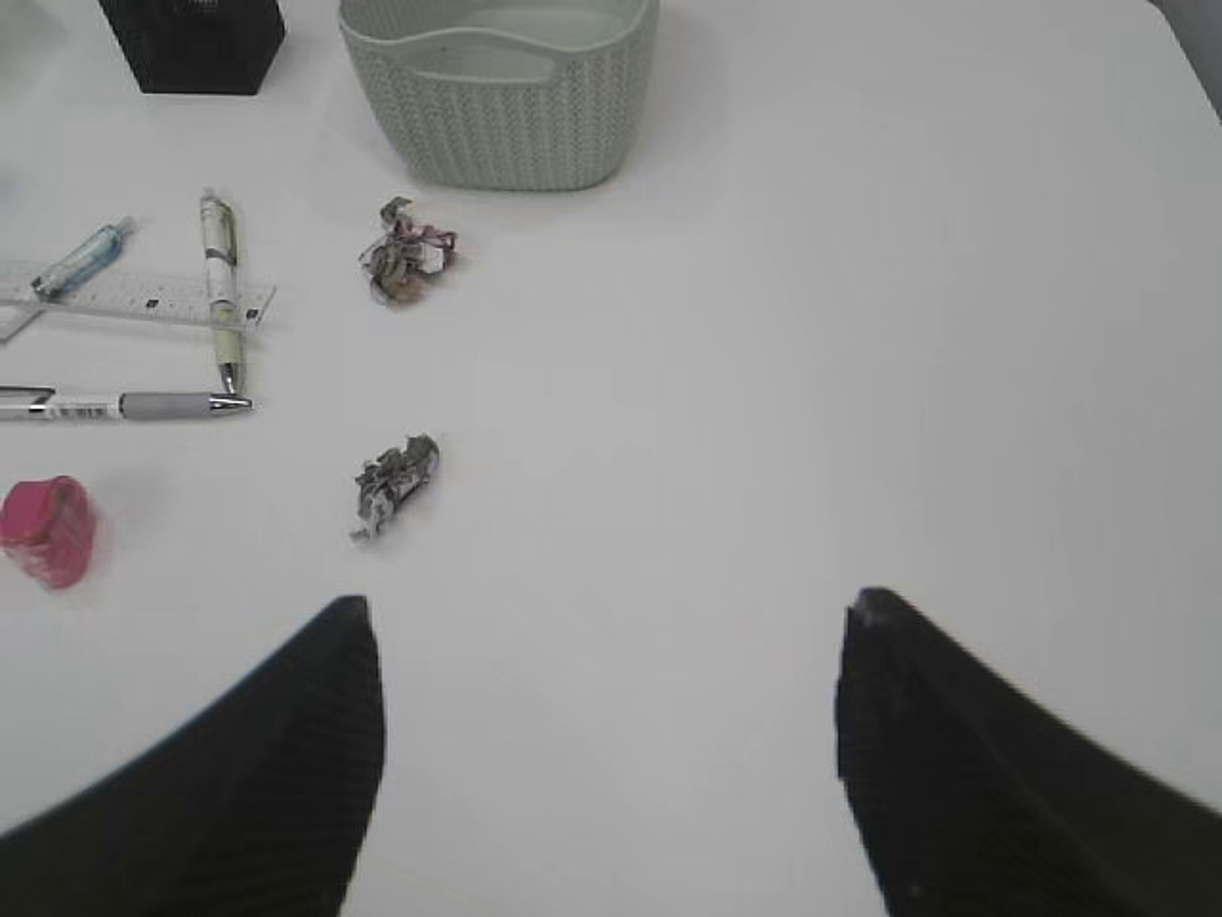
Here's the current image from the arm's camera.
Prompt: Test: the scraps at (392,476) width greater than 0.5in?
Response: Yes.

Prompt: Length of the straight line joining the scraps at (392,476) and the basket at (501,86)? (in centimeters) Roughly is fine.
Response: Around 19cm.

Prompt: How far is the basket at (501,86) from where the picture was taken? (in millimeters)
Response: Around 446mm.

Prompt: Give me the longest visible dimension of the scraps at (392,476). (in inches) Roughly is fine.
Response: Around 2in.

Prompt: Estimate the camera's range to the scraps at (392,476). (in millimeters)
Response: Around 388mm.

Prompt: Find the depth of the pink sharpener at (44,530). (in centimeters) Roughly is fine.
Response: Around 36cm.

